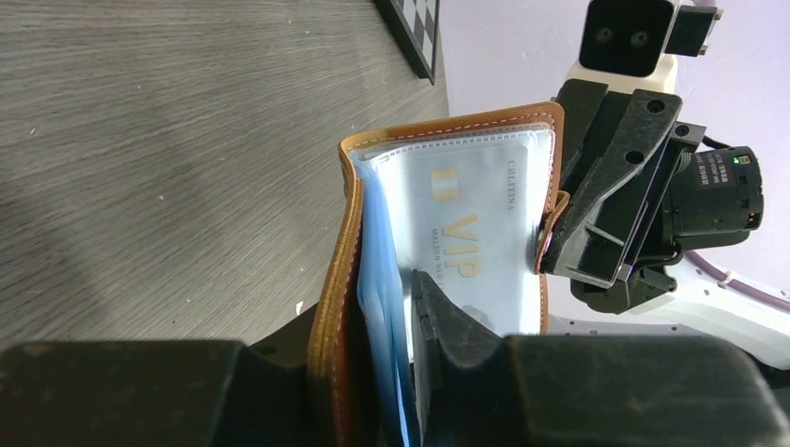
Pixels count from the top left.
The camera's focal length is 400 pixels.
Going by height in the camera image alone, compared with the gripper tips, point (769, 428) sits lower.
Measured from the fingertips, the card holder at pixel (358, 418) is 74 mm away.
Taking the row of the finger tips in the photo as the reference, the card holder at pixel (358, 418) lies below it.
